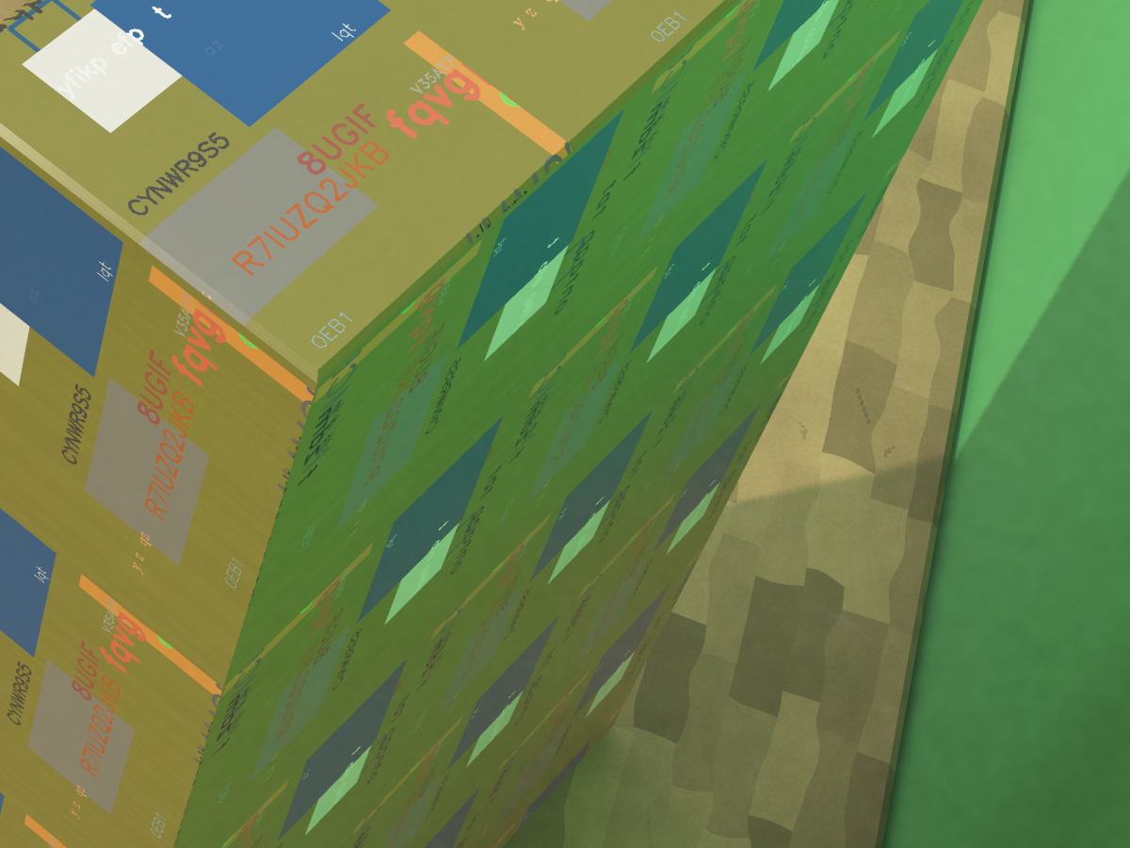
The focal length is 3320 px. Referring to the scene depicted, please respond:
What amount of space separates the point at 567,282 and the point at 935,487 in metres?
0.37

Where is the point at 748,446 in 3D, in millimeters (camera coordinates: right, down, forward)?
(34, 4, 612)

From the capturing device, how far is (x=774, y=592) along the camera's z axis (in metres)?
0.74

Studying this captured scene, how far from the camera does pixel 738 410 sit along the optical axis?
57.6 cm

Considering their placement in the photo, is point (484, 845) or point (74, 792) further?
point (484, 845)

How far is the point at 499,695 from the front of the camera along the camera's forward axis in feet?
1.83

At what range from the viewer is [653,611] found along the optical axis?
2.122ft

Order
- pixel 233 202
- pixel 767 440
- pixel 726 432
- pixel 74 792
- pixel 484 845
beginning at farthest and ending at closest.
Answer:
pixel 767 440 > pixel 484 845 > pixel 726 432 > pixel 74 792 > pixel 233 202

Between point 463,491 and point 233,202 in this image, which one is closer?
point 233,202

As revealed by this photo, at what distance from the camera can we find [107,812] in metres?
0.43

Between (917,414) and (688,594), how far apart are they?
0.265 feet

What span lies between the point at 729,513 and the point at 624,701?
6.6cm

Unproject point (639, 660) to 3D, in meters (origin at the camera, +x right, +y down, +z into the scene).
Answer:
(0.015, 0.048, 0.675)

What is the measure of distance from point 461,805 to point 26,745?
0.18 metres

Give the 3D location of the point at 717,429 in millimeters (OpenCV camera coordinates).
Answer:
(26, 1, 570)

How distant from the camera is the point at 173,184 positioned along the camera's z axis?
0.35 m

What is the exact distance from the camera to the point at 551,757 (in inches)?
25.90

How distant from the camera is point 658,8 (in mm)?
380

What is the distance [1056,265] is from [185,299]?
41.1cm

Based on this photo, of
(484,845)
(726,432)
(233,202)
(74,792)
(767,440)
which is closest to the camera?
(233,202)

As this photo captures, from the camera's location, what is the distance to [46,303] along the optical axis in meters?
0.36

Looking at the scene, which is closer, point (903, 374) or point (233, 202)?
point (233, 202)

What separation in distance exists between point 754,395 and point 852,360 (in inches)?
7.92
